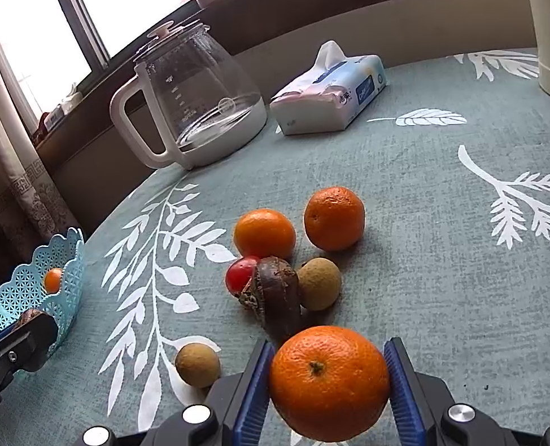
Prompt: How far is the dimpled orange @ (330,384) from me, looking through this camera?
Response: 9.0 centimeters, roughly.

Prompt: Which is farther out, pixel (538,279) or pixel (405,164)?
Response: Pixel (405,164) is the more distant one.

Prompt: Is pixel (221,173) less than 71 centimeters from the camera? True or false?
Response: true

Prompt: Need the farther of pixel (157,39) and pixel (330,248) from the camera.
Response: Pixel (157,39), I'd say.

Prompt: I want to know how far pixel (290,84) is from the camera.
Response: About 40.0 centimeters from the camera.

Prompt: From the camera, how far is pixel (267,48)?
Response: Maybe 57.6 centimeters.

